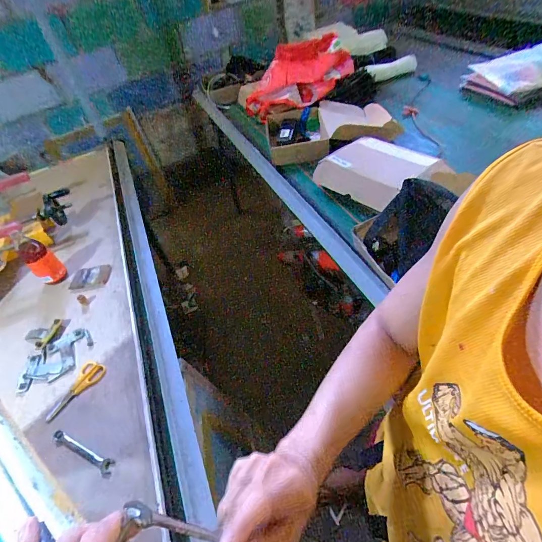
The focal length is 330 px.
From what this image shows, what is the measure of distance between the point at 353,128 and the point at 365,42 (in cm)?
78.1

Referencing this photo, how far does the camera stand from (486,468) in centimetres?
28.9

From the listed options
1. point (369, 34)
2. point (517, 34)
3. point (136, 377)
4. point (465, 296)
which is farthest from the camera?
point (369, 34)

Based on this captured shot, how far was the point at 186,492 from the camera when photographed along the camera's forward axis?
0.534 meters

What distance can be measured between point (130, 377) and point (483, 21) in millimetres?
1672

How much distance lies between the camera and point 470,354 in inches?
10.79

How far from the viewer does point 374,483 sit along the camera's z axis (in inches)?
22.28

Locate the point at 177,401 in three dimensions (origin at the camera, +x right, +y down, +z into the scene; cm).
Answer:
(-18.1, 25.2, 64.1)

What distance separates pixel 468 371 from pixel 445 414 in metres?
0.070

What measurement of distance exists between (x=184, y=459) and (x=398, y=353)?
41.2cm

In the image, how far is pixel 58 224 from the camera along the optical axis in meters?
1.016

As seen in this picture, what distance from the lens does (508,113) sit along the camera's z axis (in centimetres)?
105.6

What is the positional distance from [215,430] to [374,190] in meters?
0.784

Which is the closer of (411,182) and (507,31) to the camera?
(411,182)

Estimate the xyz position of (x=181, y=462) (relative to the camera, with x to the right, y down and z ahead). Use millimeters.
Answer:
(-155, 330, 572)

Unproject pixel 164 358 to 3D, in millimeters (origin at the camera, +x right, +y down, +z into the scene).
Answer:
(-225, 184, 703)

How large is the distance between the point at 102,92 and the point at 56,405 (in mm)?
1591

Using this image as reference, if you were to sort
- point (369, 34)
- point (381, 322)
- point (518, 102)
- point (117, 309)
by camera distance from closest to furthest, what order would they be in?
1. point (381, 322)
2. point (117, 309)
3. point (518, 102)
4. point (369, 34)

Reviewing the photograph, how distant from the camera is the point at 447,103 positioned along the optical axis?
1227mm

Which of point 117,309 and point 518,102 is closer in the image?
point 117,309

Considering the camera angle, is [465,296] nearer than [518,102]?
Yes

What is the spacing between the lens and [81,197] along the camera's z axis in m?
1.160

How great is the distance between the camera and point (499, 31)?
1.237m
